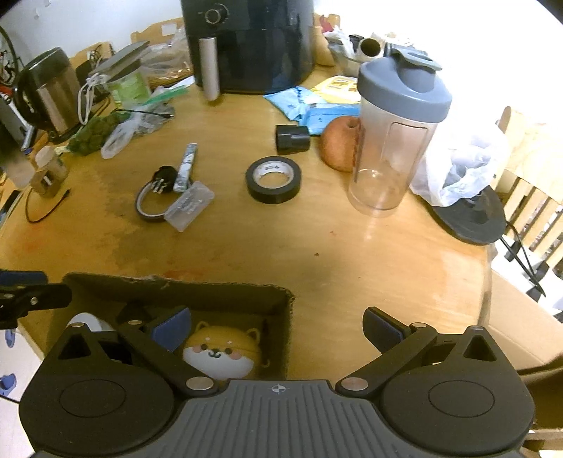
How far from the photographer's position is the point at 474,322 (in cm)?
23.4

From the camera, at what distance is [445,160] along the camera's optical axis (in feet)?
0.883

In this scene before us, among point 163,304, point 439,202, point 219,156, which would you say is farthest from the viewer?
point 219,156

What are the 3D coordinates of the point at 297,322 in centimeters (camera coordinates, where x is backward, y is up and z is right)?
(-25.4, -7.7, 1.9)

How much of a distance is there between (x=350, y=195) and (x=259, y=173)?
0.125 m

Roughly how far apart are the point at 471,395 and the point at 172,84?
0.758 metres

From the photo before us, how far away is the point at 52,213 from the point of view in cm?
35.7

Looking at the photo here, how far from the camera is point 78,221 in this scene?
1.115ft

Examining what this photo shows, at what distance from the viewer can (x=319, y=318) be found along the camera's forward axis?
0.831 feet

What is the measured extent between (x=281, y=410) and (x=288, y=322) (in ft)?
0.449

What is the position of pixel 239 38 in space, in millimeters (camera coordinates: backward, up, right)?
(-374, 382, -71)

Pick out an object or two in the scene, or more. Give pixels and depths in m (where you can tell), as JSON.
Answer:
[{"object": "round wooden table", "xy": [334, 246], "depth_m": 0.295}, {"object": "black plug", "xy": [163, 178], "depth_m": 0.337}, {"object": "apple", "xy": [339, 143], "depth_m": 0.315}, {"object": "thin tape ring", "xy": [146, 207]}, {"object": "clear plastic case", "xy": [190, 206]}, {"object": "patterned stick", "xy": [187, 167], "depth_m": 0.351}]

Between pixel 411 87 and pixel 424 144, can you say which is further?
pixel 424 144

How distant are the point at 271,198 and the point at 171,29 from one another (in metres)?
0.904

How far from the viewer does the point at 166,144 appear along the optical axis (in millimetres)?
418

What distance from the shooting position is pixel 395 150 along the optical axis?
22.0 cm

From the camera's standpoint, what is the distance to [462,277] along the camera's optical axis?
263 millimetres
